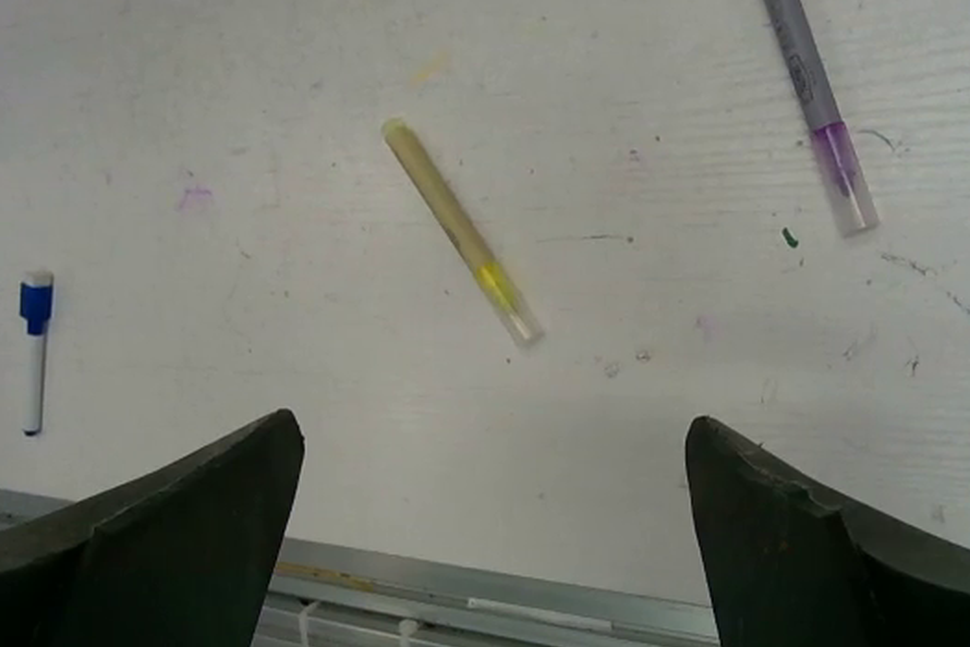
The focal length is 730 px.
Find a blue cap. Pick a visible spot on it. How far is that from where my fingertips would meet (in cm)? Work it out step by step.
Where the fingertips would meet: at (490, 431), depth ~ 14.9 cm
Blue cap: at (37, 283), depth ~ 44.5 cm
Forward = object depth - fingertip depth = 44.5 - 14.9 = 29.6 cm
Right of the fingertips ~ -29.4 cm
Down from the fingertips ~ -5.8 cm
Total distance = sqrt(forward**2 + right**2 + down**2) = sqrt(29.6**2 + (-29.4)**2 + (-5.8)**2) = 42.1 cm
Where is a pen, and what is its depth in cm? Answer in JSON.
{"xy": [856, 215], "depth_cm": 26.0}
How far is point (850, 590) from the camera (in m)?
0.078
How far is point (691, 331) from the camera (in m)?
0.291
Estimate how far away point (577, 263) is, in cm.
30.7
